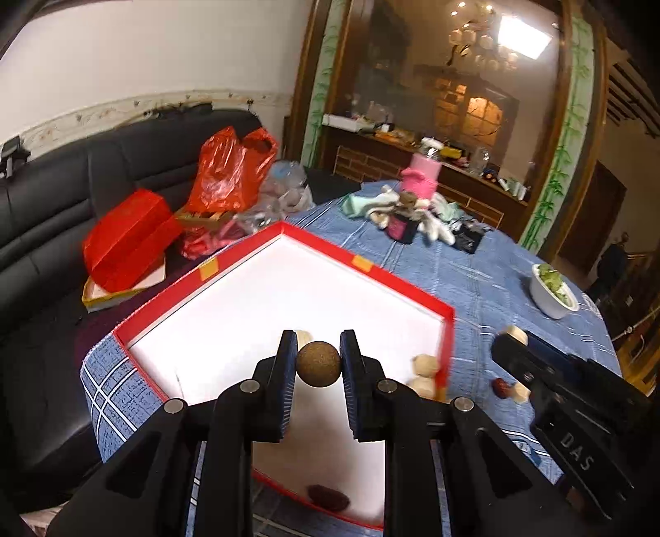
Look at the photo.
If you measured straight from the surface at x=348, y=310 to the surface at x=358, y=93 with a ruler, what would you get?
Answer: 1556 mm
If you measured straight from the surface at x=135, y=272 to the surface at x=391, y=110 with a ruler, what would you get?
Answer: 1497 mm
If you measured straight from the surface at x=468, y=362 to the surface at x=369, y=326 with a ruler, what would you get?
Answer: 131 mm
